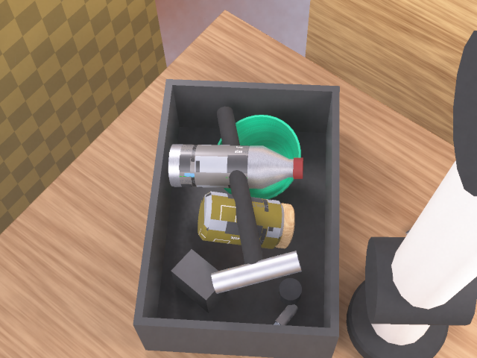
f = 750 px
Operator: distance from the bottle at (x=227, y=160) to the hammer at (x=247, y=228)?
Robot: The distance separating the bottle at (x=227, y=160) and the hammer at (x=247, y=228) is roughly 115 millimeters.
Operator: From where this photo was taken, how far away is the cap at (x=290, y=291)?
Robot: From the look of it, the cap at (x=290, y=291) is 1044 millimeters from the camera.
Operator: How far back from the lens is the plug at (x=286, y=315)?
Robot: The plug at (x=286, y=315) lies at roughly 1054 millimeters from the camera.
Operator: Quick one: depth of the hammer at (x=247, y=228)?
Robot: The hammer at (x=247, y=228) is at a depth of 967 millimeters.
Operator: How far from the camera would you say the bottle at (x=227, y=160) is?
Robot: The distance from the camera to the bottle at (x=227, y=160) is 1035 millimeters.
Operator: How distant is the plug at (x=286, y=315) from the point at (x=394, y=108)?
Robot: The plug at (x=286, y=315) lies at a distance from the point at (x=394, y=108) of about 868 millimeters.
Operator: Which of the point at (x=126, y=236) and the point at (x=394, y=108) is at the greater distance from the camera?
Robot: Of the point at (x=126, y=236) and the point at (x=394, y=108), the more distant from the viewpoint is the point at (x=394, y=108).
